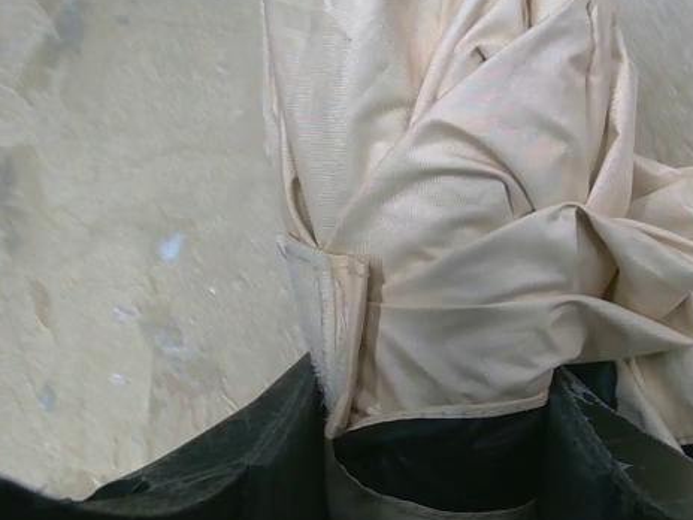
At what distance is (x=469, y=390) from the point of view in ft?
0.336

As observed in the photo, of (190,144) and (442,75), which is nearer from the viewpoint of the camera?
(442,75)

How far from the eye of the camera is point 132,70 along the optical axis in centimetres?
17.4

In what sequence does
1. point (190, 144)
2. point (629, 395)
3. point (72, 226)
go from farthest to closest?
point (72, 226) → point (190, 144) → point (629, 395)

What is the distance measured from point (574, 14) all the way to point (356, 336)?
5.8 cm

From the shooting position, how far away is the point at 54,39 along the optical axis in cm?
18.1

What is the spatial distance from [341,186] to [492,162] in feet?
0.076

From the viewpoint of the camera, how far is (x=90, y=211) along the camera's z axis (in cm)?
18.9

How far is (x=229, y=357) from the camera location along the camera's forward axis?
0.182m

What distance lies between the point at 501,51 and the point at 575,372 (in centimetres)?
5.7

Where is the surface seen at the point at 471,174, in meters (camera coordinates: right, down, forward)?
(0.018, -0.012, 0.092)

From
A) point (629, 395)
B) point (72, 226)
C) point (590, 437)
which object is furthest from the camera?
point (72, 226)

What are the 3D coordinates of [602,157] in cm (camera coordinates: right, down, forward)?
(4.0, -1.6, 9.8)

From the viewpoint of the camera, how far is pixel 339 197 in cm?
10.1

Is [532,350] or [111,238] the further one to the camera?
[111,238]

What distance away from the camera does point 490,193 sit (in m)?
0.092

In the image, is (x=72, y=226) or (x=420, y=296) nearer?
(x=420, y=296)

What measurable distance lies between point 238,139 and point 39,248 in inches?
2.88

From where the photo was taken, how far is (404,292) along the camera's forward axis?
100 millimetres

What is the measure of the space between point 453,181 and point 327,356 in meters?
0.036

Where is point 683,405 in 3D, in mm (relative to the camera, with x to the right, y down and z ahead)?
(63, 27, 114)

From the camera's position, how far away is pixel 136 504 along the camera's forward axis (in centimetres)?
6.6

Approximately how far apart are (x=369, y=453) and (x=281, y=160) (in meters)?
0.051
